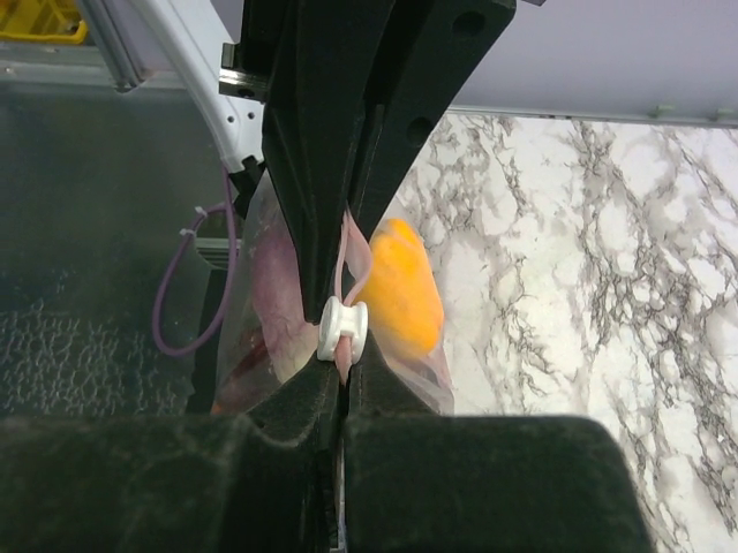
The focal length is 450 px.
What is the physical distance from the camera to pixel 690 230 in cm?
59.5

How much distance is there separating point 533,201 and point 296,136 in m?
0.509

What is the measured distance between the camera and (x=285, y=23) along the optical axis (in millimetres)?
128

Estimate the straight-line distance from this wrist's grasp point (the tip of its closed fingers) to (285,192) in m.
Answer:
0.063

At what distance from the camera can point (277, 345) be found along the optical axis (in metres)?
0.196

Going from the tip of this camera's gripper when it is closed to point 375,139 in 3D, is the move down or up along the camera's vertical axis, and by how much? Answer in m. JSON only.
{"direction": "up", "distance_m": 0.061}

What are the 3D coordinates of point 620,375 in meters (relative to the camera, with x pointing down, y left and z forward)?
(0.105, -0.275, 0.496)

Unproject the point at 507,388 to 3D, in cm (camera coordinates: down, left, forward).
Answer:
(11.7, -14.5, 48.2)

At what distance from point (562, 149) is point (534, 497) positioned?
2.313ft

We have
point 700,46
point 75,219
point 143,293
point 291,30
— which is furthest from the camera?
point 700,46

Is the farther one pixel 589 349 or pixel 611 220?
pixel 611 220

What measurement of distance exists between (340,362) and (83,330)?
1.557ft

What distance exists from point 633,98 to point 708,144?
131mm

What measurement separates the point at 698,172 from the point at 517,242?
1.041 feet

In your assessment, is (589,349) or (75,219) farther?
(75,219)

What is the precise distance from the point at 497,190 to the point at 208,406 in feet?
1.458

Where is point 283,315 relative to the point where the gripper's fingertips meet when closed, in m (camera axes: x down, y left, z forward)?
(-0.004, 0.033, 0.049)

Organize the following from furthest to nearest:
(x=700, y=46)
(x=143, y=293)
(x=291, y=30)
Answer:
1. (x=700, y=46)
2. (x=143, y=293)
3. (x=291, y=30)

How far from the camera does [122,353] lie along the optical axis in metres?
0.475

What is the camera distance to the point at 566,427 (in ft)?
0.109

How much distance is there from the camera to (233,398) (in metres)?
0.229

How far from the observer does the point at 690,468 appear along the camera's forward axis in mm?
452

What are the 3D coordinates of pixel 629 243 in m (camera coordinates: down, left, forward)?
(-0.047, -0.332, 0.580)

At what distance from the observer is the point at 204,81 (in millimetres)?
376

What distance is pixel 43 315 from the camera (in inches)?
19.27

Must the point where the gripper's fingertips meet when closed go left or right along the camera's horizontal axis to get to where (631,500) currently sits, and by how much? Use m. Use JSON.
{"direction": "right", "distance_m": 0.023}

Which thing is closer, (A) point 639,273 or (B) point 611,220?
(A) point 639,273
